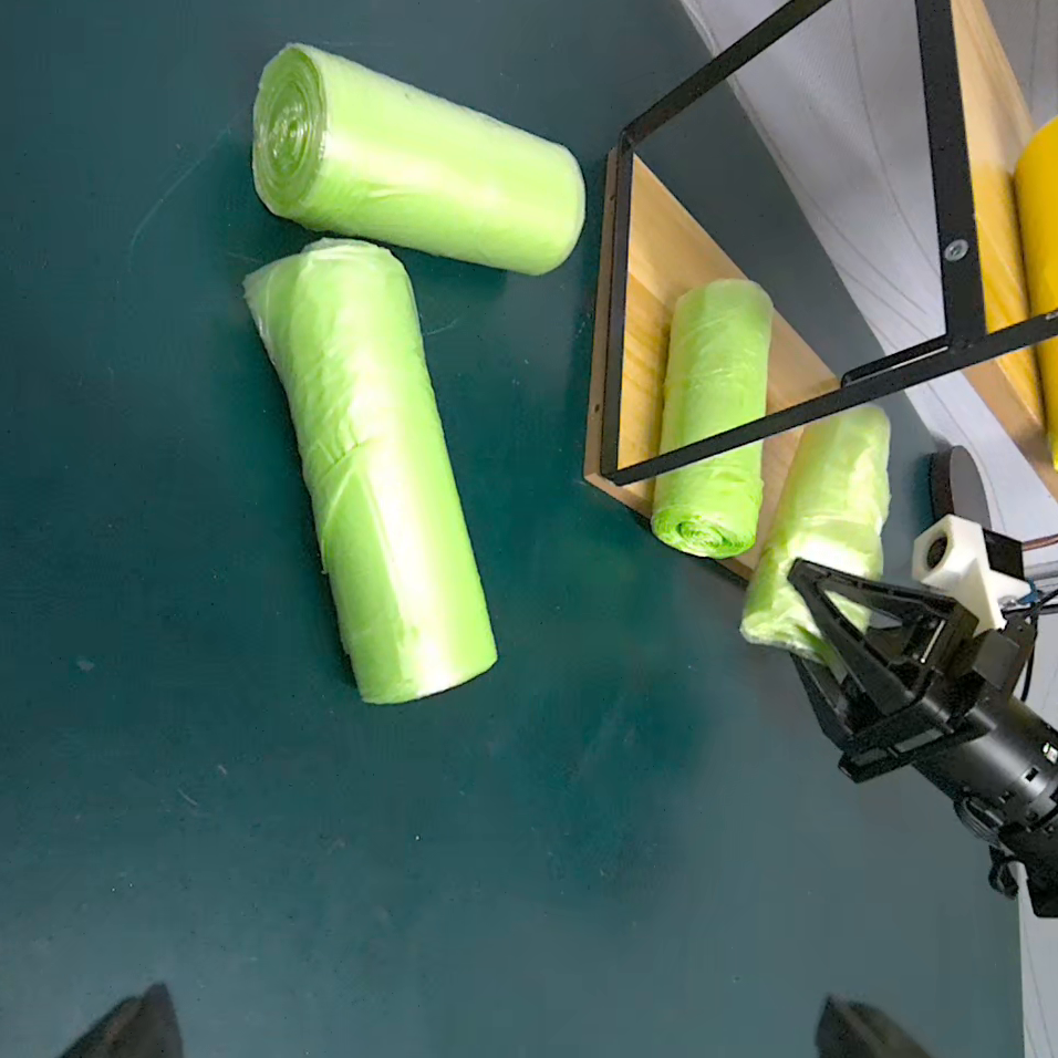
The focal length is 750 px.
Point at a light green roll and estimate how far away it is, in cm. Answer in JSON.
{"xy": [832, 505], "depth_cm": 36.8}
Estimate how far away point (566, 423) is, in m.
0.365
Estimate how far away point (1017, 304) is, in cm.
27.6
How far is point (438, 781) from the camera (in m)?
0.284
